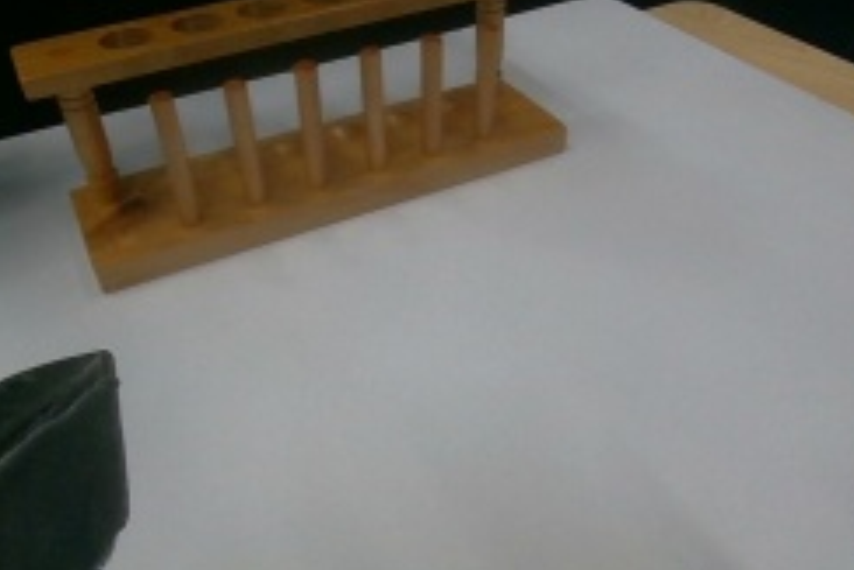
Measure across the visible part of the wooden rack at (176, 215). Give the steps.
Actual size: about 20.1 cm
Edges: (83, 164), (500, 59)
Size in the image = sqrt((500 - 83)^2 + (164 - 59)^2) = 430 px
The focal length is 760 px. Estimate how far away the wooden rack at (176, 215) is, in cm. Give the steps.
Depth = focal length * actual size / size in the image = 760 * 20.1 / 430 = 35.5 cm
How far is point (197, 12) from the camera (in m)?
0.330
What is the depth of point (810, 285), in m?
0.317
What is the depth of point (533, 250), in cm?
34.0
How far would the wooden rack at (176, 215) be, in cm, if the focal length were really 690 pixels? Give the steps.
Depth = focal length * actual size / size in the image = 690 * 20.1 / 430 = 32.3 cm
